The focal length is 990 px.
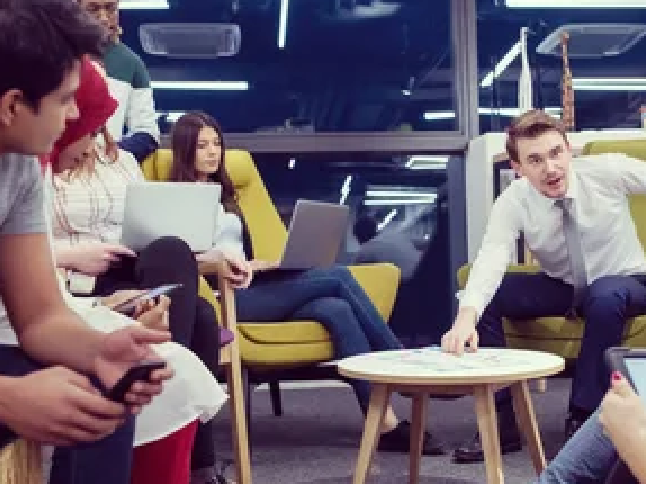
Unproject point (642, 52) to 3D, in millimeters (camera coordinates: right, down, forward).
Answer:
(1859, -1100, 5645)

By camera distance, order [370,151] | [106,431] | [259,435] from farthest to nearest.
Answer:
[370,151], [259,435], [106,431]

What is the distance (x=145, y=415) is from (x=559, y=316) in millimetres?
1723

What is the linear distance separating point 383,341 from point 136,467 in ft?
4.44

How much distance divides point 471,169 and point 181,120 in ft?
6.34

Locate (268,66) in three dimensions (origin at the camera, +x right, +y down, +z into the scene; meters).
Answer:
(-0.30, -0.99, 5.57)

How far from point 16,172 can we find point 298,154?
3347 mm

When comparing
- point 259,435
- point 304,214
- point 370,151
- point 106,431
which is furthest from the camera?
point 370,151

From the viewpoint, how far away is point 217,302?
9.53 ft

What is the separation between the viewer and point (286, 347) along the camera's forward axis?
2959 mm

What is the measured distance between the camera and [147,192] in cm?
221

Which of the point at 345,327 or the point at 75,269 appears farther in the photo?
the point at 345,327

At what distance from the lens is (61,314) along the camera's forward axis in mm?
1446

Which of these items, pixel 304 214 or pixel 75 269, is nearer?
pixel 75 269

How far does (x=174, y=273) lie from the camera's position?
2184 millimetres

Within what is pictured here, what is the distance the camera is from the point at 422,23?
5.40 meters

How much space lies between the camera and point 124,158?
8.44ft

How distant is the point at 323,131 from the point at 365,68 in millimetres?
962

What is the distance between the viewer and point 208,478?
2.36 metres

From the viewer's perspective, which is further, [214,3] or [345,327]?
[214,3]

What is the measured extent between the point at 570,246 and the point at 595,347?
37 centimetres

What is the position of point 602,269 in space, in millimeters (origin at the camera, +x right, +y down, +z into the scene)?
(891, 86, 3109)

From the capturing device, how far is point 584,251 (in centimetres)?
311
